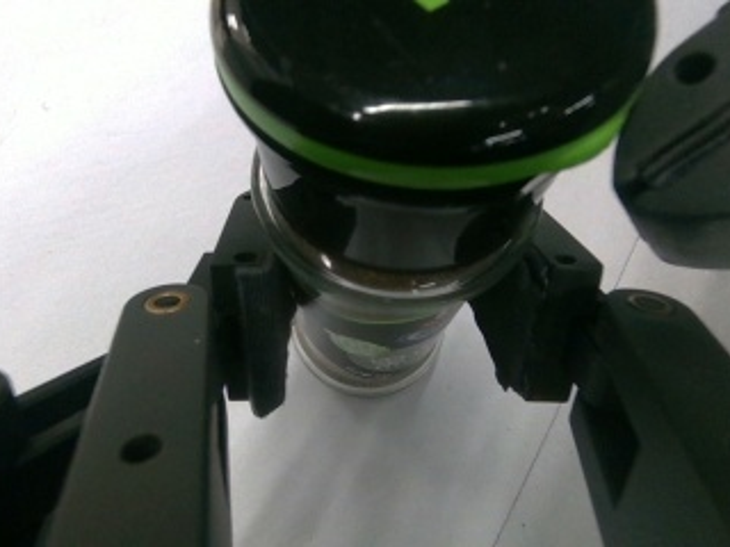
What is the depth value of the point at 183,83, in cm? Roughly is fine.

Estimated at 18 centimetres.

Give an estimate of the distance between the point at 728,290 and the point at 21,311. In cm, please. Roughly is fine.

Close to 21 centimetres.

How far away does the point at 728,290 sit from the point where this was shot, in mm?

Approximately 155 millimetres.

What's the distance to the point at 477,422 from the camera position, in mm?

135 millimetres, roughly.

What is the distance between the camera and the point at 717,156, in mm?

45 millimetres or so.

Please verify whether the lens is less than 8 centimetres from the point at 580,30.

Yes

